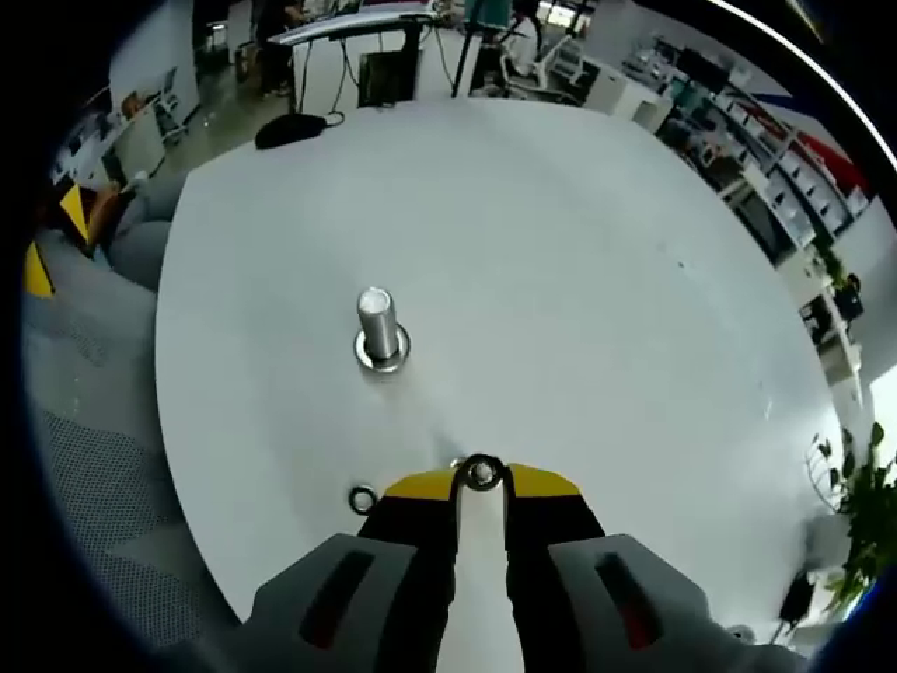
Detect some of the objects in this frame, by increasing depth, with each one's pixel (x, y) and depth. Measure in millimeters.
1. silver metal bolt: [482, 473], 127 mm
2. silver metal bolt: [381, 344], 163 mm

